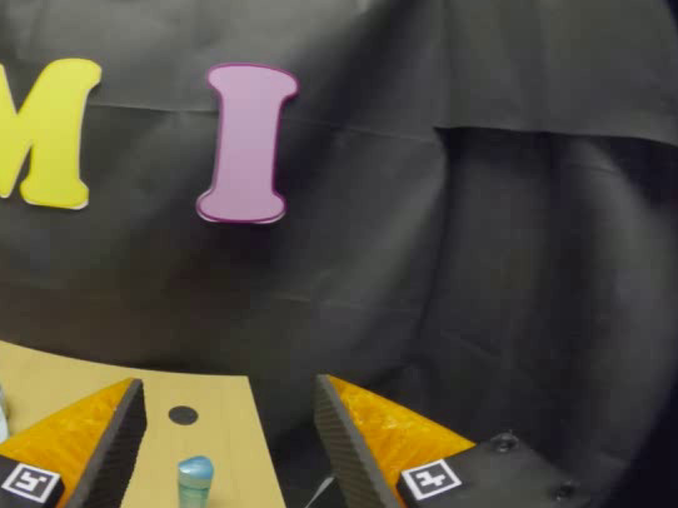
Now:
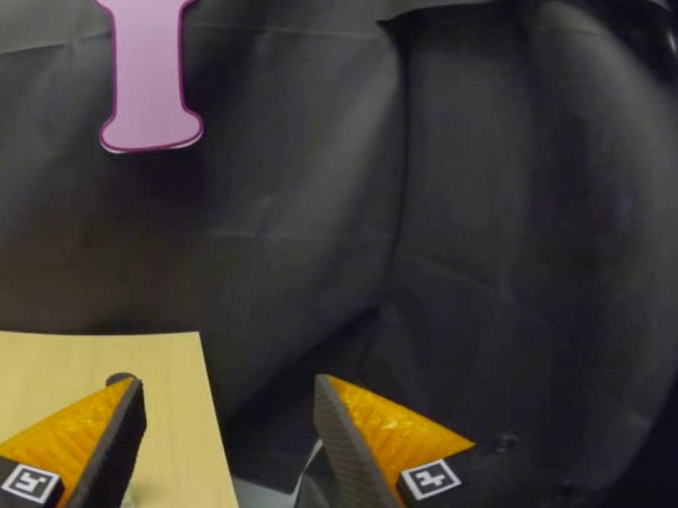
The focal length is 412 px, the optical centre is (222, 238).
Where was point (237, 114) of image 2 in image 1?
[312, 198]
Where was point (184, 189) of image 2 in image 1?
[256, 256]
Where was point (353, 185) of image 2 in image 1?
[396, 266]
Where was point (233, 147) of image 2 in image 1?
[303, 224]
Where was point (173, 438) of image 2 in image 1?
[232, 469]
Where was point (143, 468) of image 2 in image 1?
[199, 490]
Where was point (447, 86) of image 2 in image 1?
[488, 190]
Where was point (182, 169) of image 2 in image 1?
[256, 237]
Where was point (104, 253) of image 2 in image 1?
[176, 302]
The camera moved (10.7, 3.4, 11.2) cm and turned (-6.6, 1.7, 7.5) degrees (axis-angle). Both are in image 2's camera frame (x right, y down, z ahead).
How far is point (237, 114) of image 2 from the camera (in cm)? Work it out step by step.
Same point in image 1: (312, 198)
Lens distortion: too large to triangulate
Depth: about 66.7 cm
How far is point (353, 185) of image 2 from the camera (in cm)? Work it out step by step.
Same point in image 1: (396, 266)
Lens distortion: too large to triangulate
Depth: about 72.5 cm
